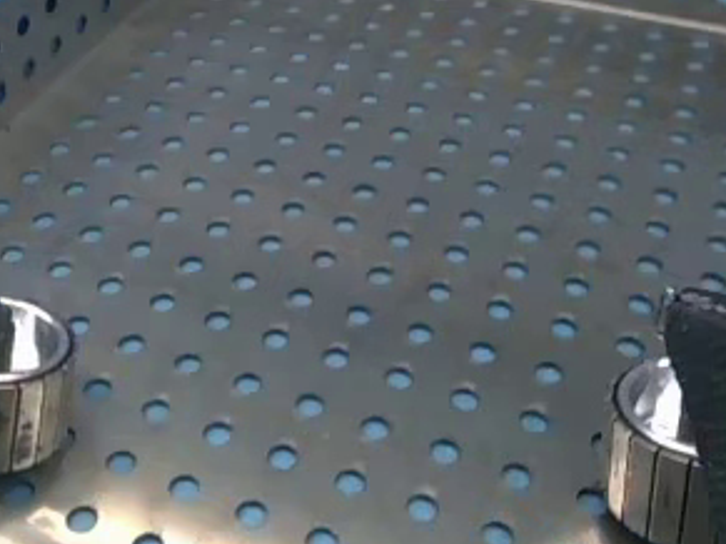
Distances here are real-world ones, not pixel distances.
| distance between pixel <260, 273> and pixel <565, 320> | 4in |
| point-to-point distance pixel <530, 482>–pixel <525, 93> | 7in |
| farther item, pixel <565, 320> vs pixel <530, 482> | Pixel <565, 320> |
| more distant of pixel <338, 185> / pixel <525, 93> | Pixel <525, 93> |
| pixel <338, 185> → pixel <642, 93> length | 5in |
| pixel <642, 93>/pixel <260, 273> farther from lens | Pixel <642, 93> |
| estimated depth of pixel <602, 417> | 11in |
